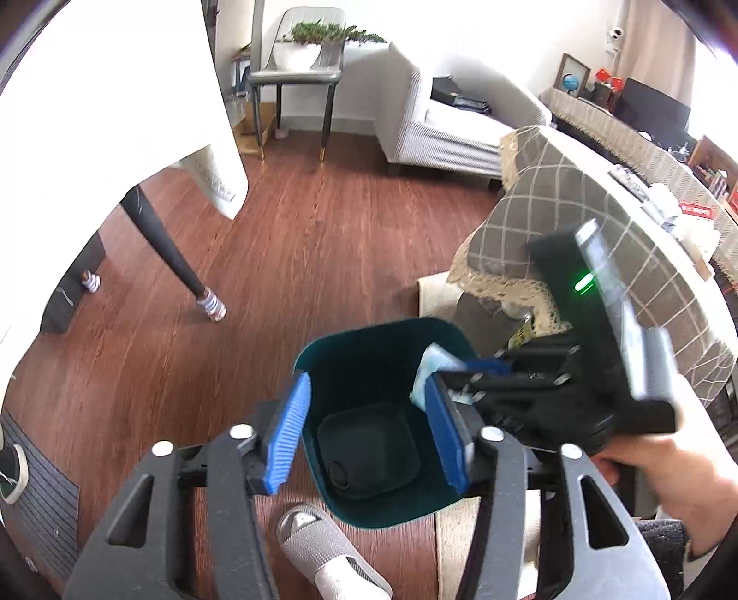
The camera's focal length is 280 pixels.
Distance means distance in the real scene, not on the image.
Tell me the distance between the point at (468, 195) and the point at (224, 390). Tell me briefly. Somewhere around 121.1 centimeters.
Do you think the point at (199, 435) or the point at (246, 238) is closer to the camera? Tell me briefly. The point at (199, 435) is the nearer one.
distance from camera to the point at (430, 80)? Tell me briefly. It's about 75.1 centimeters away.
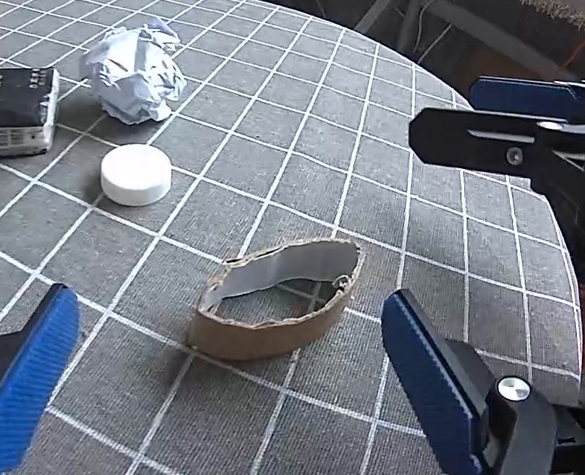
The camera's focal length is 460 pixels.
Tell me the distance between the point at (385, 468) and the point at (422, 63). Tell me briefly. Somewhere around 118.3 centimeters.
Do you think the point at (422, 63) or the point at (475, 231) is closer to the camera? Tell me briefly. The point at (475, 231) is the nearer one.
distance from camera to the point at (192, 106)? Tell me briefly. It's about 24.2 centimeters away.
